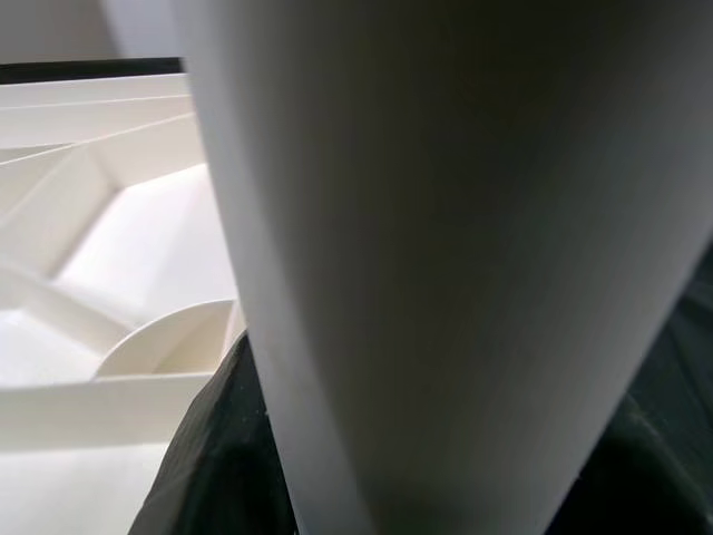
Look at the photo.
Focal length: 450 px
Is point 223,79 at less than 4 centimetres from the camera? no
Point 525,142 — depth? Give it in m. 0.046 metres
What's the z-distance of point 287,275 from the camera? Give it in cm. 6.0 centimetres
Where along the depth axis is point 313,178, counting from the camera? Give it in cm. 5.3 centimetres
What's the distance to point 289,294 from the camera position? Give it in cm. 6.1 centimetres
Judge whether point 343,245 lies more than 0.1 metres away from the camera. no
